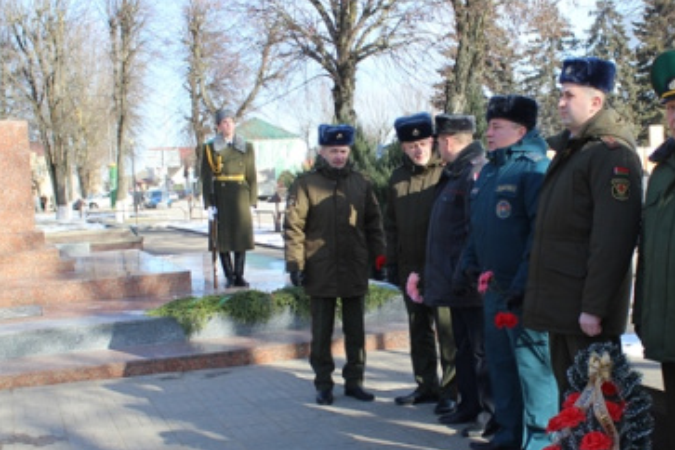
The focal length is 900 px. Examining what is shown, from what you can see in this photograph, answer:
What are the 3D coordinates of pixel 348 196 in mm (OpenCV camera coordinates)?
(89, -219, 6920)

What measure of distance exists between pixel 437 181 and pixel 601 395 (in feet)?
9.65

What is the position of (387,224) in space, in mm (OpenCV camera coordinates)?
(394, -7, 7037)

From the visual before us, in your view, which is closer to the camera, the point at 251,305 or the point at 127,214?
the point at 251,305

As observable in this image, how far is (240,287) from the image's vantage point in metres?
11.4

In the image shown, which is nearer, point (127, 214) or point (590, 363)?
point (590, 363)

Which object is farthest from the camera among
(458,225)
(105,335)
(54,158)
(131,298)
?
(54,158)

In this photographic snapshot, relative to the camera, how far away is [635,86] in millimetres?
49472

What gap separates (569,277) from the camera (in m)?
4.24

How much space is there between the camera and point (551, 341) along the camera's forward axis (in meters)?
4.49

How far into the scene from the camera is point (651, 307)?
374 cm

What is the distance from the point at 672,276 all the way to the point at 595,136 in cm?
84

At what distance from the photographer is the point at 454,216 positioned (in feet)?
19.6

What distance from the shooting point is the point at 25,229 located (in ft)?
38.7

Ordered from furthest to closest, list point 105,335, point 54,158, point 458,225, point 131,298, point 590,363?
point 54,158 → point 131,298 → point 105,335 → point 458,225 → point 590,363

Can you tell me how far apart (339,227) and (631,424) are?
3.50 m

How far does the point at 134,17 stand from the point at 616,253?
40109 millimetres

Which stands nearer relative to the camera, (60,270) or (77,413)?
(77,413)

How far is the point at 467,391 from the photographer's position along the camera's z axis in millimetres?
6032

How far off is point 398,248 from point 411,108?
44.9 m

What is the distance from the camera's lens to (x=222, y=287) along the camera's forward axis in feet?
38.1

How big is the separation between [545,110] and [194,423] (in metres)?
44.5

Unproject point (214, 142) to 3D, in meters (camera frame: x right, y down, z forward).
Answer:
(-1.48, -1.01, 11.22)
